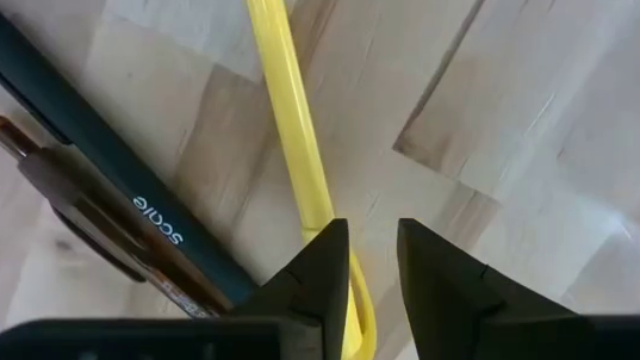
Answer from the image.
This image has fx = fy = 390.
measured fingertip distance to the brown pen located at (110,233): 3.1 inches.
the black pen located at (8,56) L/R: Left.
